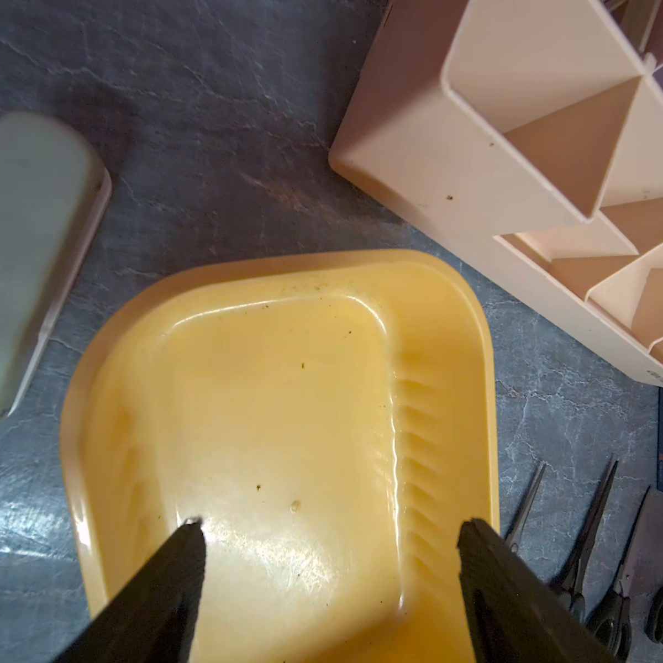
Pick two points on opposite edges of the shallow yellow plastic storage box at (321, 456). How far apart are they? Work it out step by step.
Physical size ≈ 16.8 cm
Edges: (62, 459), (496, 455)
Size in pixels = sqrt((496 - 62)^2 + (459 - 455)^2) = 434 px
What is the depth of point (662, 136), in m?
0.167
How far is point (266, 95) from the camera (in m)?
0.180
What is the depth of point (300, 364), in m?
0.199
